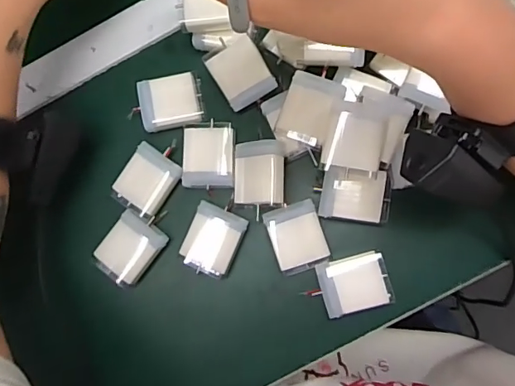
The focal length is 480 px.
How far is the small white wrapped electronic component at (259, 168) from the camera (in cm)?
37.7
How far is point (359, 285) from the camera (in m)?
0.359
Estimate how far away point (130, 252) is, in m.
0.385
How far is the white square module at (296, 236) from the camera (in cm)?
37.7
